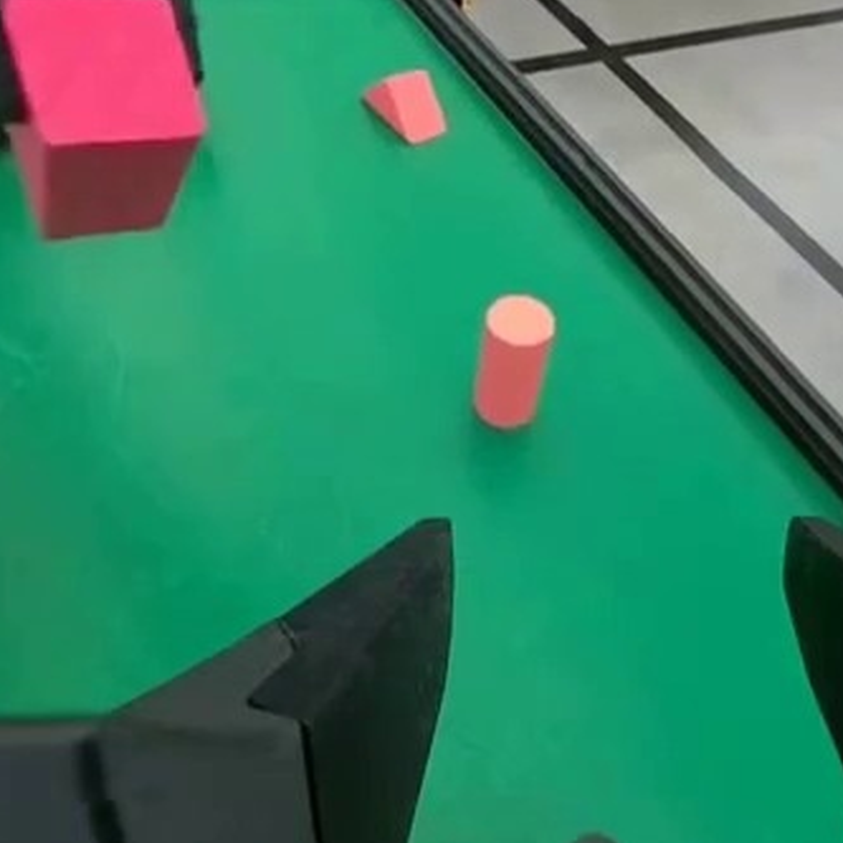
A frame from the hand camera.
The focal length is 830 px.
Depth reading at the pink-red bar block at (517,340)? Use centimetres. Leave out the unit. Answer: 34.1
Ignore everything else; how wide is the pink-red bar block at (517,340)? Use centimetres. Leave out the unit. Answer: 2.9
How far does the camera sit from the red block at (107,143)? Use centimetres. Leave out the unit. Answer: 15.5
